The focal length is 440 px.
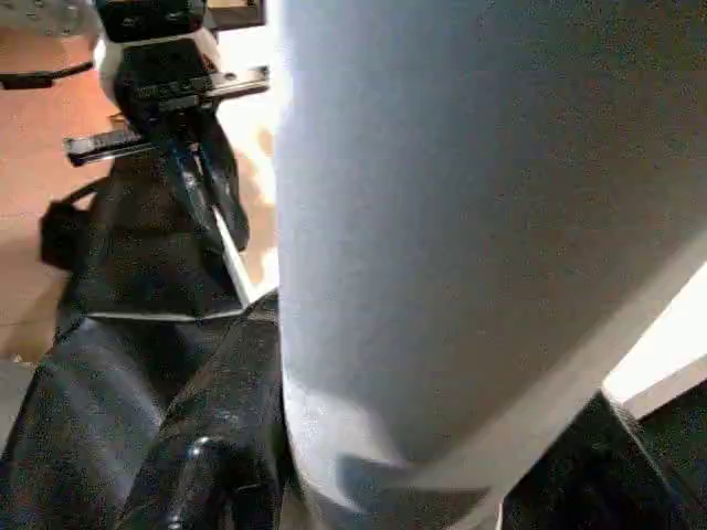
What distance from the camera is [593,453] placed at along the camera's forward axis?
0.215 feet

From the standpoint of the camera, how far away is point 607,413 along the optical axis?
0.221 ft

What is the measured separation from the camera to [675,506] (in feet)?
0.18

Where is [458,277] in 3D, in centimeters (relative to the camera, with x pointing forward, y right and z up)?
(4.6, 1.1, -0.1)

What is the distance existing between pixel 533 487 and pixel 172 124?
0.767 feet

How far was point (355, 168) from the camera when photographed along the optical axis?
0.04 metres

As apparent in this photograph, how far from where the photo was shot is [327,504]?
0.254 ft

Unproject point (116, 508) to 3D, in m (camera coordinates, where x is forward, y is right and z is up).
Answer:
(0.141, -0.077, -0.079)

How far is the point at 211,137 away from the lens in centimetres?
23.7

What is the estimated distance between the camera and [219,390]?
67mm

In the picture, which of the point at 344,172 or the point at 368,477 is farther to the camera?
the point at 368,477

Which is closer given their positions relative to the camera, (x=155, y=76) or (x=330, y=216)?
(x=330, y=216)

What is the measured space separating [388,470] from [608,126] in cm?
5.6

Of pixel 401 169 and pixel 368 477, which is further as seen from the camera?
pixel 368 477

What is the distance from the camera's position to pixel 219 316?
204mm

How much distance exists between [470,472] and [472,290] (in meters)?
0.04

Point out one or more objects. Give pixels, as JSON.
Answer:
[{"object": "leg", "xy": [464, 221]}]
